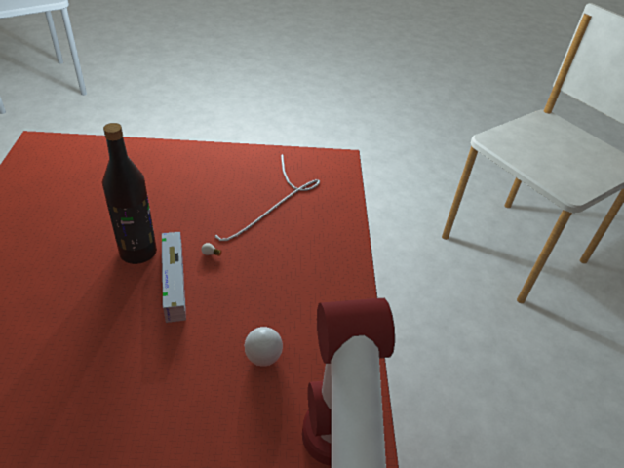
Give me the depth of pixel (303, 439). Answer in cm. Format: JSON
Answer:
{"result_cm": 84.6}
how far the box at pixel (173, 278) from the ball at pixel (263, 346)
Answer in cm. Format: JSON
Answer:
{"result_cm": 24.0}
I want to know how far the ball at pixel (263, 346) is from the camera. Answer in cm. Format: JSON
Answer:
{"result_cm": 91.2}
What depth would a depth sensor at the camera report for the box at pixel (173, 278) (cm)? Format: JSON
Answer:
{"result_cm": 102.8}
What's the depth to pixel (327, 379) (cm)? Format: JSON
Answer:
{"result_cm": 73.4}
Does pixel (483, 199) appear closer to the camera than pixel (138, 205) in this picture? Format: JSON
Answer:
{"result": false}
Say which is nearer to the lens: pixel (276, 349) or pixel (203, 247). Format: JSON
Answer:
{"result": "pixel (276, 349)"}
